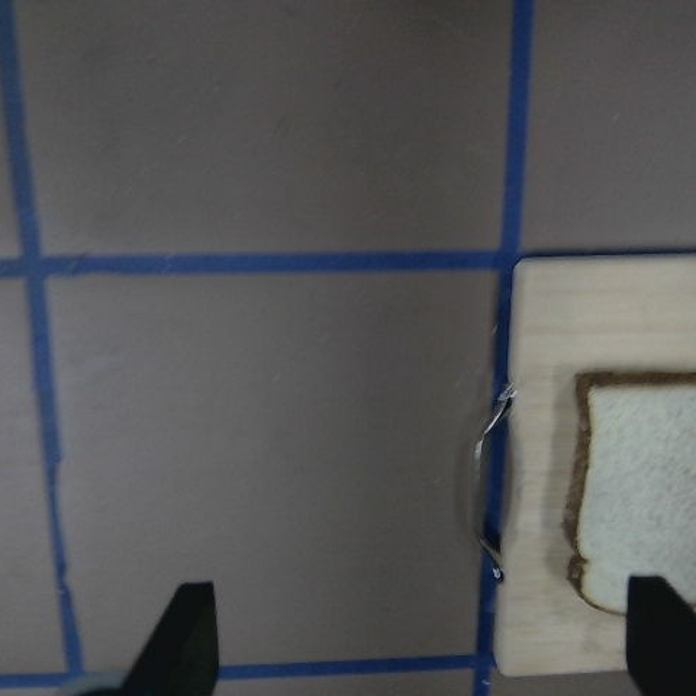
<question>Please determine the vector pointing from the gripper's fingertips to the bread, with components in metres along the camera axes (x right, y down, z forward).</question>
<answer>[0.146, -0.008, 0.184]</answer>
